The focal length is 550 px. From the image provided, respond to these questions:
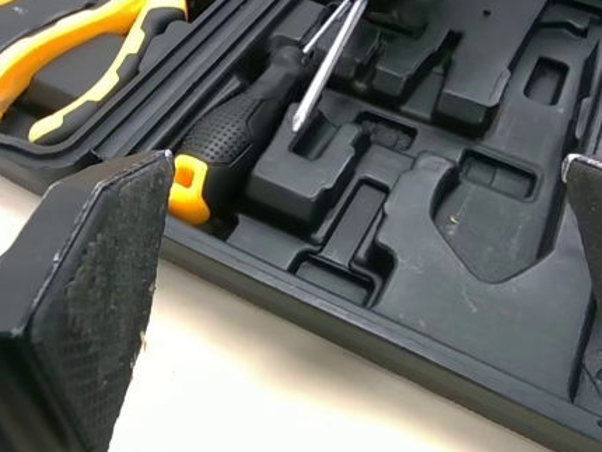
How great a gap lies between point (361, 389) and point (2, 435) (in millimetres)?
118

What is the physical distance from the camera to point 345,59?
218 millimetres

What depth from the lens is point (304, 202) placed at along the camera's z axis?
183 millimetres

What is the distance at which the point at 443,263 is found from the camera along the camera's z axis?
0.17m

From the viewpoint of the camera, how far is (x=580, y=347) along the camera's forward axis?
150 mm

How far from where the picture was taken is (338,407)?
0.16 metres

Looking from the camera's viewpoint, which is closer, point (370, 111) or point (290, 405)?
point (290, 405)

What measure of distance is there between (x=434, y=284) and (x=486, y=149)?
70mm

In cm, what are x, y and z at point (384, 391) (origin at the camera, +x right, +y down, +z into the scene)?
(2.5, 4.9, 16.4)

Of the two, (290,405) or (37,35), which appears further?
(37,35)

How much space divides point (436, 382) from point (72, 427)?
0.11m

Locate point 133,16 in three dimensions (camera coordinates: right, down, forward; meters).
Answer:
(-0.068, -0.086, 0.226)

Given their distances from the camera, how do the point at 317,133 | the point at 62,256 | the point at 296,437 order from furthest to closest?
the point at 317,133
the point at 296,437
the point at 62,256

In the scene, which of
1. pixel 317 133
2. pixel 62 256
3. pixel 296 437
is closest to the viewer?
pixel 62 256

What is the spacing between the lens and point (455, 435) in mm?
154

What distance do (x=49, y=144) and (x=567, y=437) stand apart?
0.18 m

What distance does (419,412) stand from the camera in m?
0.16

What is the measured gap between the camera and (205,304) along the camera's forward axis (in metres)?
0.18

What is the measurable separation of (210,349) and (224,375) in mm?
10

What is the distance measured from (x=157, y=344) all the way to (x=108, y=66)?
0.350 feet

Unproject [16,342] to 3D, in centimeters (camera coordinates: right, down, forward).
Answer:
(-2.9, 1.2, 5.8)

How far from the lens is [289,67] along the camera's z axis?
0.21 metres

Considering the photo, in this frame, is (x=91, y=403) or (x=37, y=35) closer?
(x=91, y=403)
